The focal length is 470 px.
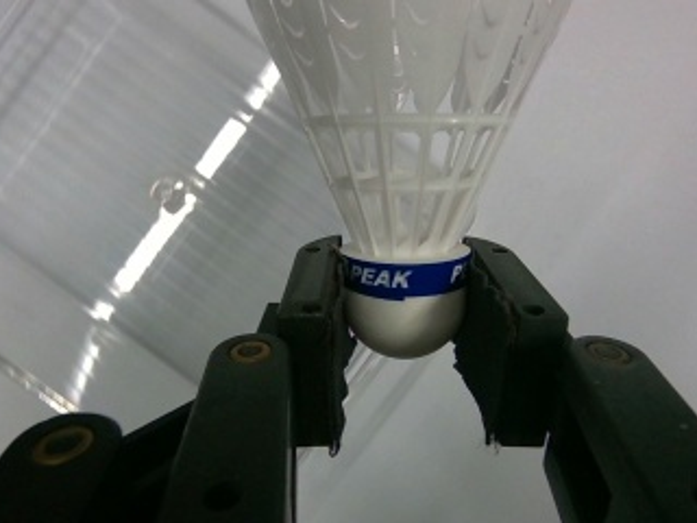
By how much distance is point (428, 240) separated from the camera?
8.8 cm

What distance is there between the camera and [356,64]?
7.0cm

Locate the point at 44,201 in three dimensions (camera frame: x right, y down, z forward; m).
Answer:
(-0.159, -0.032, 0.248)

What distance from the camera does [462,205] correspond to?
0.09 meters

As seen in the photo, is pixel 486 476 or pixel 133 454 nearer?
pixel 133 454

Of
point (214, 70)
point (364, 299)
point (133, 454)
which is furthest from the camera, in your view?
point (214, 70)

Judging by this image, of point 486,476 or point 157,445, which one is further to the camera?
point 486,476

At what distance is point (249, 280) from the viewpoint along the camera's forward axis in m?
0.25

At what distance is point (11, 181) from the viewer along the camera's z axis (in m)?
0.25

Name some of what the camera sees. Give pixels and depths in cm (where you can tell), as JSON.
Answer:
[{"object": "white shuttlecock", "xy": [404, 164], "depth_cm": 7.9}, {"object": "clear plastic tray", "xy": [59, 197]}]

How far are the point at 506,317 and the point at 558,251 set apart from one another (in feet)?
0.63

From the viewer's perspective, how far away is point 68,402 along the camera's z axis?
0.25 metres

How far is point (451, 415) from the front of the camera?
24.9cm

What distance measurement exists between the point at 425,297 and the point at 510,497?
0.21m

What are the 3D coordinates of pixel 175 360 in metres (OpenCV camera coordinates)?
(-0.091, 0.052, 0.249)

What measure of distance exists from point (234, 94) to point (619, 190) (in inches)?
8.26

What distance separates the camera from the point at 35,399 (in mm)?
250

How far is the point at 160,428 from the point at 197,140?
0.678 ft
